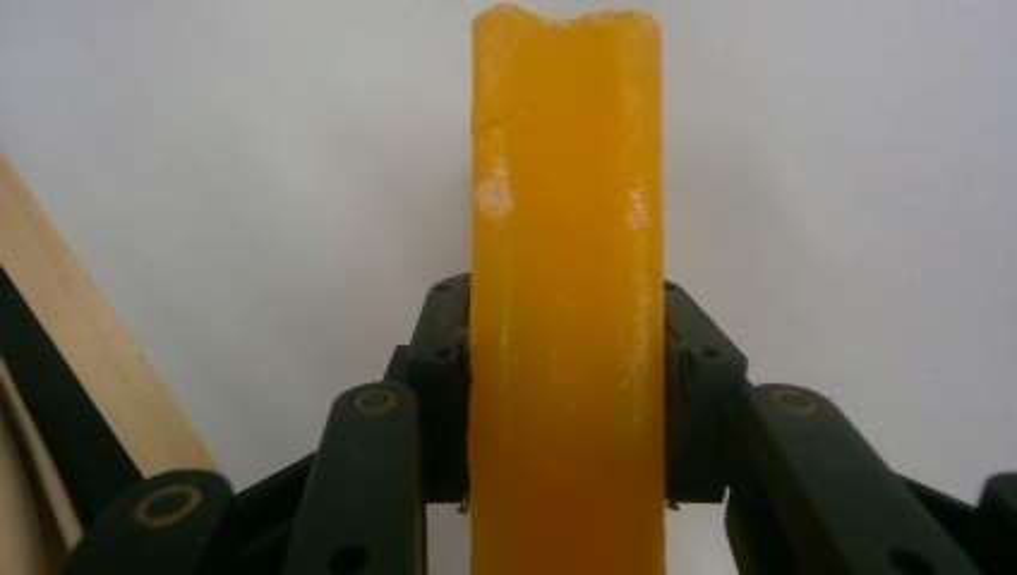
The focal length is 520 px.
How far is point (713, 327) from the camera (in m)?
0.082
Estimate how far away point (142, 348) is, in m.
0.159
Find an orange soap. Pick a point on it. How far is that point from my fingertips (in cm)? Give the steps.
Where the fingertips would meet: at (548, 317), depth ≈ 11.2 cm
Orange soap: at (567, 295), depth ≈ 7.7 cm
Forward = object depth − fingertip depth = 7.7 − 11.2 = -3.5 cm
Right of the fingertips ≈ 0.0 cm
Down from the fingertips ≈ -0.5 cm
Total distance = √(forward² + right² + down²) = √((-3.5)² + 0.0² + (-0.5)²) = 3.5 cm
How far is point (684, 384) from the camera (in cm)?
7.5
